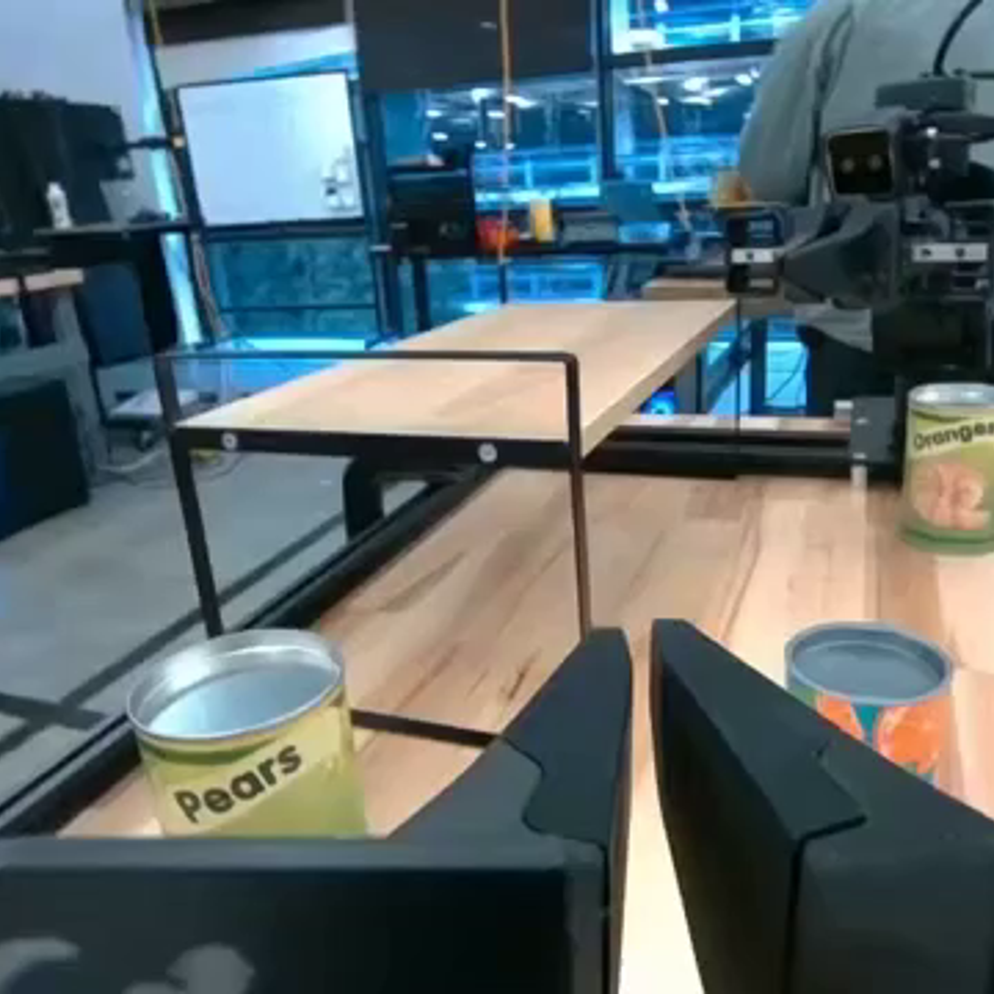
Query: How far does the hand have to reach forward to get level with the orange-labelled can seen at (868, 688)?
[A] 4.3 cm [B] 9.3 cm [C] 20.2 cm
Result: [C]
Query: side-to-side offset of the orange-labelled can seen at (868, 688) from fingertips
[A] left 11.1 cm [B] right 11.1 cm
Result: [B]
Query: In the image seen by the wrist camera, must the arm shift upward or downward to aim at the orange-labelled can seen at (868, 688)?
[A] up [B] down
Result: [B]
